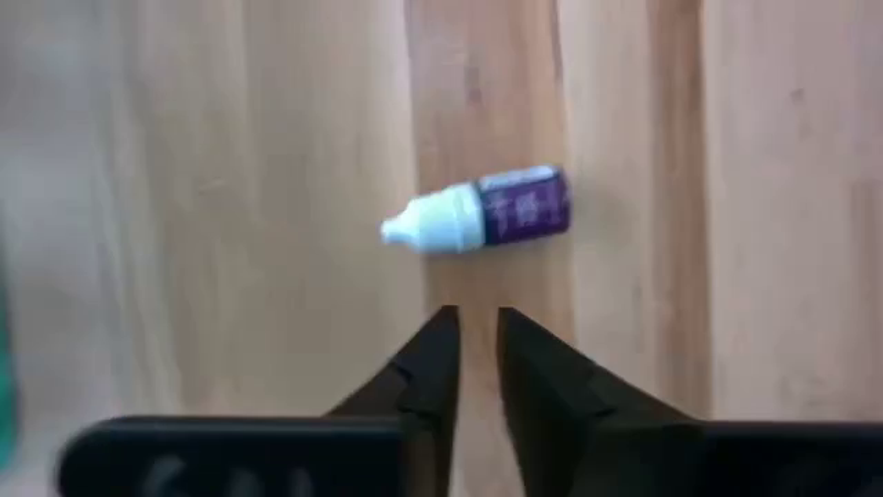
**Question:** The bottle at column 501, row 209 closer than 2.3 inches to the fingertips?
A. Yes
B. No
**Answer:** A

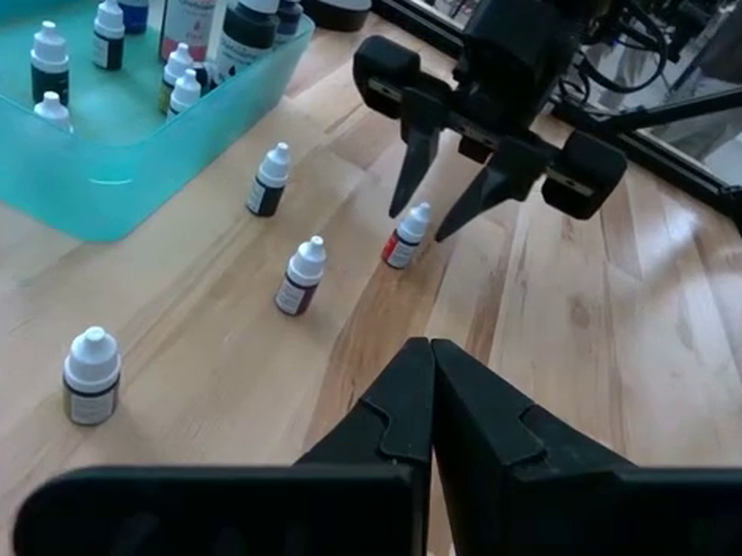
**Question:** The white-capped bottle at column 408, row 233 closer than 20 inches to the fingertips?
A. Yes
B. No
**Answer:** A

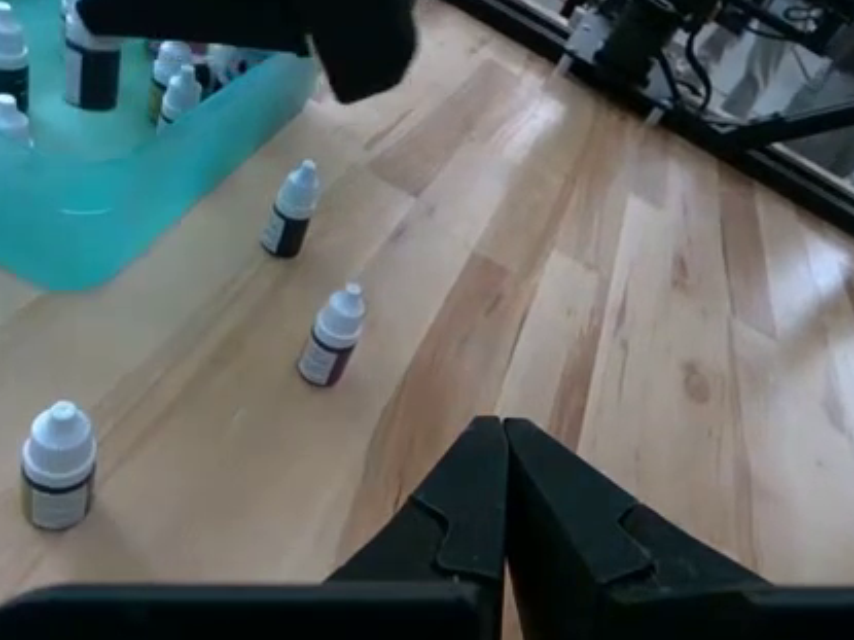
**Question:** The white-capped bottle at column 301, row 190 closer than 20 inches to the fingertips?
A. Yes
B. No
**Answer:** A

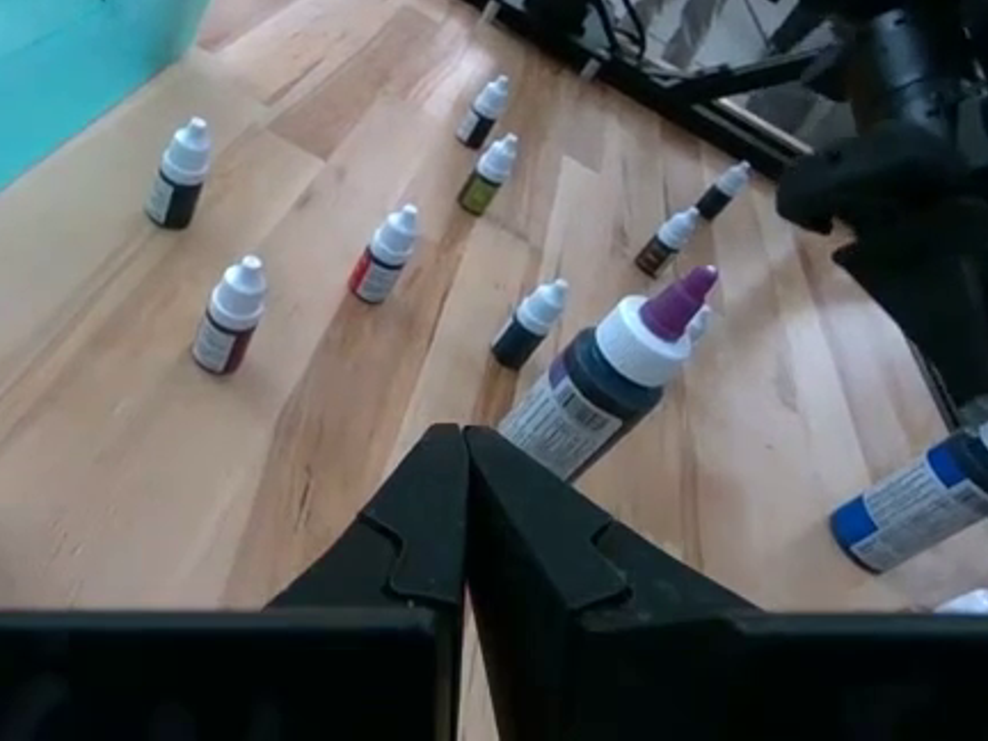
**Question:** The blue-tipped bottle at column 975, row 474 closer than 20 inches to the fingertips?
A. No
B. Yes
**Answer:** B

